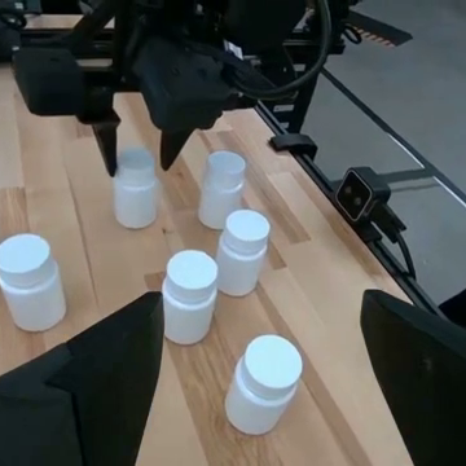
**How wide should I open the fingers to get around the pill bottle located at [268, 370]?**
3.8 cm

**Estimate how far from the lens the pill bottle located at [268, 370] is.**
24.8 cm

